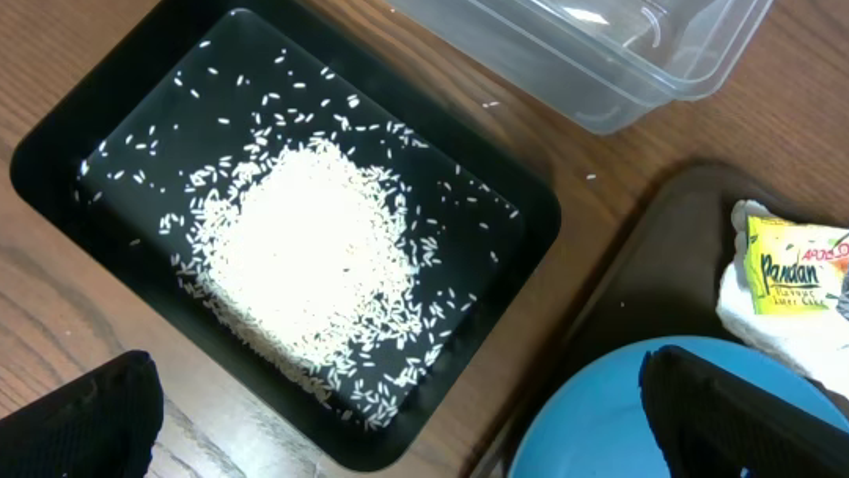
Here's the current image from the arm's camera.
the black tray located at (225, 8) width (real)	19.7 centimetres
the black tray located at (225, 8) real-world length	27.7 centimetres
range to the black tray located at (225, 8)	34.2 centimetres
